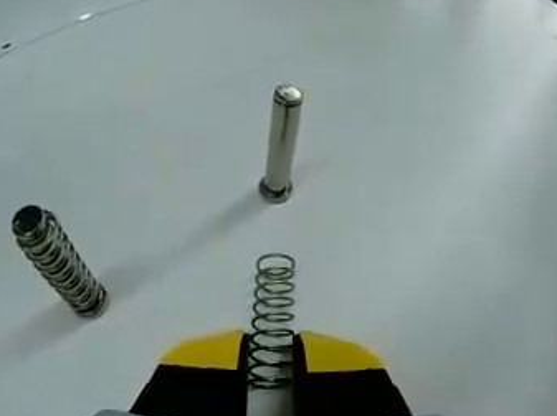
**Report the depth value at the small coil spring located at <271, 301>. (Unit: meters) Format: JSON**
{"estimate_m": 0.134}

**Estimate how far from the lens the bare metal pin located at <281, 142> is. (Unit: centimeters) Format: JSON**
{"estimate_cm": 14.8}

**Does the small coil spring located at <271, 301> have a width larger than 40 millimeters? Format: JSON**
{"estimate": false}

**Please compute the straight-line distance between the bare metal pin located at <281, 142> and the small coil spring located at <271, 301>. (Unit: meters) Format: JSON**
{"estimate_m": 0.066}

